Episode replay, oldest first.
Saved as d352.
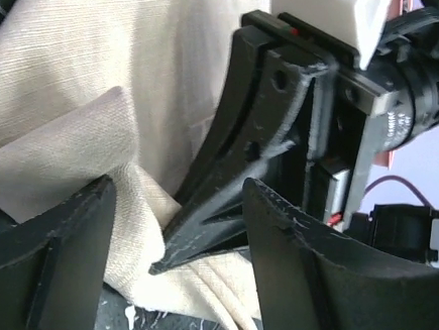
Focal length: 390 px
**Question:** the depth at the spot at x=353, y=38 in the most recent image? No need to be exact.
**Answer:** 15 centimeters

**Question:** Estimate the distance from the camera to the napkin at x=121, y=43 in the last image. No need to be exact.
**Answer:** 16 centimeters

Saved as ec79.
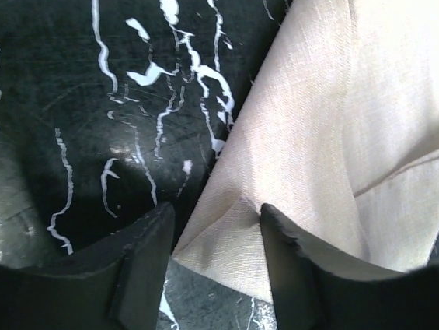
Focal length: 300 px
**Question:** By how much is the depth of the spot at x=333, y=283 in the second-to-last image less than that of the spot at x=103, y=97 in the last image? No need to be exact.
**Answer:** 6 centimeters

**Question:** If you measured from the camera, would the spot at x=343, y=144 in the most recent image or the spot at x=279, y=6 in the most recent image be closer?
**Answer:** The spot at x=279, y=6 in the most recent image

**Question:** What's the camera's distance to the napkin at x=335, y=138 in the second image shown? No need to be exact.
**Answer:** 20 centimeters

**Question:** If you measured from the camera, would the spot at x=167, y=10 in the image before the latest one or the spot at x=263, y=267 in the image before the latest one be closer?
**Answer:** The spot at x=263, y=267 in the image before the latest one

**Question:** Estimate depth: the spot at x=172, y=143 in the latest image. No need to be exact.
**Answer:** 15 centimeters

